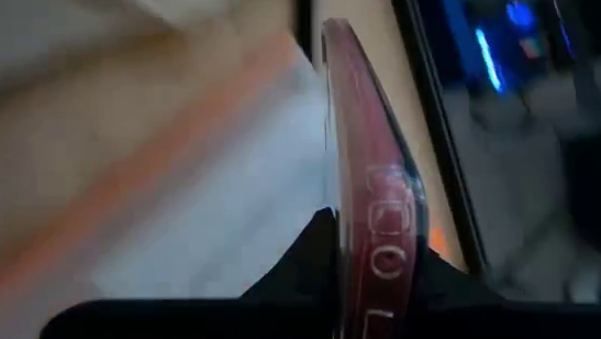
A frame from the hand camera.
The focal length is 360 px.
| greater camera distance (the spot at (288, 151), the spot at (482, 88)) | spot at (482, 88) |
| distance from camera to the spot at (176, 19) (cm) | 25 |
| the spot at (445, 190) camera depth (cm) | 42 |
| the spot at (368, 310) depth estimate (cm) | 6 |
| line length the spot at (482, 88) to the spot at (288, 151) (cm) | 254 |
